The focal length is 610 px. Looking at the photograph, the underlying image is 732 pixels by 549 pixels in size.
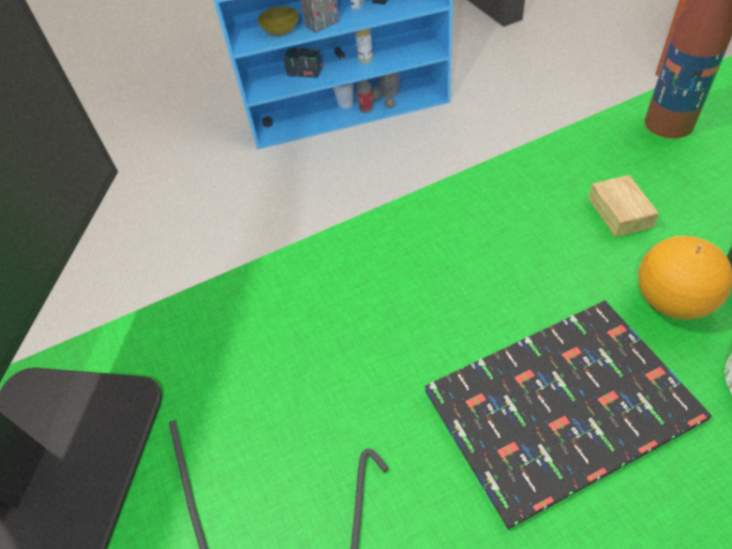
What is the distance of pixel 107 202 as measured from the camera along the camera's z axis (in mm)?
2065

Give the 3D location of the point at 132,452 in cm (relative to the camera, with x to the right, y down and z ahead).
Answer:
(-21.3, 16.2, 55.4)

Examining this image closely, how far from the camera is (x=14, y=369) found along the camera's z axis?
634mm

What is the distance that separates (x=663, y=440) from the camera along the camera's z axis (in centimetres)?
51.8

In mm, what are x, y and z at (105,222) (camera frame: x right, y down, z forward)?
(-863, -172, 2005)

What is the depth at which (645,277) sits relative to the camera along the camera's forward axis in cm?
58.1

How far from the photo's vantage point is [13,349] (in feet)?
1.65

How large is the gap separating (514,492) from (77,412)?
0.41 m

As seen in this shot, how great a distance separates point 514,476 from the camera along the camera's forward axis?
1.675 feet

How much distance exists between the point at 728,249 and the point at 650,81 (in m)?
1.82

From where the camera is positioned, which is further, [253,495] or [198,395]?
[198,395]

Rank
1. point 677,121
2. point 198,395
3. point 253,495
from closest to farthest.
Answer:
point 253,495 → point 198,395 → point 677,121

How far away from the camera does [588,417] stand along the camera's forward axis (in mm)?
537

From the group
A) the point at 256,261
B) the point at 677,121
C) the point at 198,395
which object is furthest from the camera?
the point at 677,121

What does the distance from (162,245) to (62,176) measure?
141.3 cm

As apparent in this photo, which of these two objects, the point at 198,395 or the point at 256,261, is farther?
the point at 256,261

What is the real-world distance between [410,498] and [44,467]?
0.33 metres

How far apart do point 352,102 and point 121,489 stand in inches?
75.75

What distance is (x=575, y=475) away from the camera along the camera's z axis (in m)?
0.51

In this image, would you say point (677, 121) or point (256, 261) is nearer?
point (256, 261)

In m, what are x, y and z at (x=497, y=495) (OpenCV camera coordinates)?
(0.108, 0.182, 0.502)

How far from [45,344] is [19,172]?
1.40 meters

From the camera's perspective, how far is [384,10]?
196.7 centimetres
